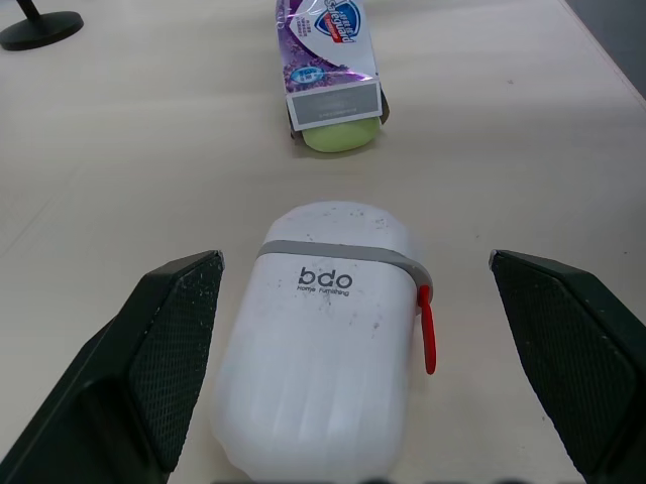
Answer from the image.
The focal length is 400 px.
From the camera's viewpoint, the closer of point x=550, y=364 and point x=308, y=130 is point x=550, y=364.
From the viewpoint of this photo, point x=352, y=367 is twelve centimetres away.
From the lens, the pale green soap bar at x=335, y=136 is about twenty-five centimetres away.
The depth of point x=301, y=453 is eleven centimetres.
